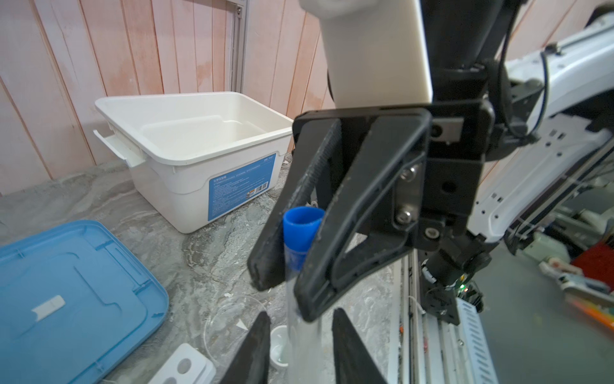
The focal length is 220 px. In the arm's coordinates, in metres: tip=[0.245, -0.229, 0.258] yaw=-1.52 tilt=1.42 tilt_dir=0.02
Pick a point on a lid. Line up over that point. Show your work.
Lid: pixel (84, 303)
Spot straight below the gripper: (298, 322)
Error right in the picture ≈ -0.249 m
Error up in the picture ≈ 0.117 m
Picture right, in the arm's axes = (cos(yaw), sin(yaw)) = (cos(-1.52), sin(-1.52)) = (0.051, -0.999)
Picture up, in the arm's axes = (-sin(yaw), cos(yaw)) = (0.999, 0.051)
Move = error right × picture right + error up × picture up = -0.249 × (0.051, -0.999) + 0.117 × (0.999, 0.051) = (0.104, 0.255) m
Target = tip + move = (0.245, -0.229) + (0.104, 0.255) = (0.349, 0.026) m
Length of the move = √(0.104² + 0.255²) = 0.275 m
Lined up to begin with (within 0.02 m)? 0.275 ≥ 0.02, so no
